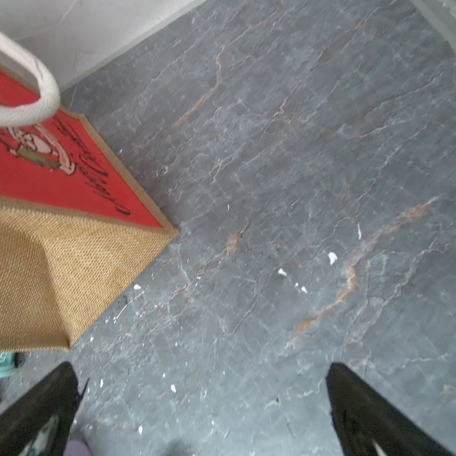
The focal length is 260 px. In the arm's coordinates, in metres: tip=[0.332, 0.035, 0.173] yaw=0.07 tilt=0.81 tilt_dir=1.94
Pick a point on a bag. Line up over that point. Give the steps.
Bag: at (10, 228)
Going straight down, the gripper lands at: (259, 338)
Gap right in the image ≈ -0.194 m
Gap up in the image ≈ 0.084 m
Image right, in the arm's axes = (cos(yaw), sin(yaw)) = (cos(0.07), sin(0.07)) = (0.998, 0.070)
Image up, in the arm's axes = (-sin(yaw), cos(yaw)) = (-0.070, 0.998)
Move = gap right × image right + gap up × image up = -0.194 × (0.998, 0.070) + 0.084 × (-0.070, 0.998) = (-0.199, 0.070) m
Target = tip + move = (0.332, 0.035) + (-0.199, 0.070) = (0.133, 0.105) m
Length of the move = √((-0.199)² + 0.070²) = 0.211 m
Lined up to begin with (within 0.02 m)? 0.211 ≥ 0.02, so no
